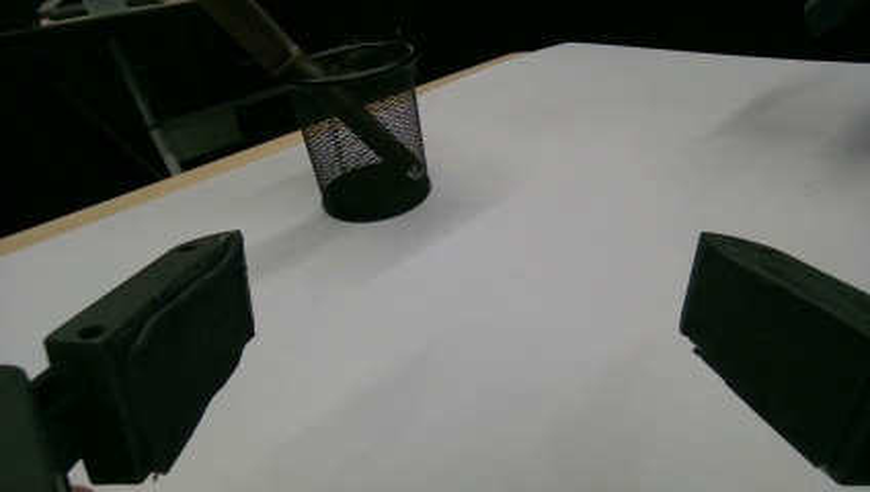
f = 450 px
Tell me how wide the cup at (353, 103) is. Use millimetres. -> 76 millimetres
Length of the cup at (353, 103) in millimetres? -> 120 millimetres
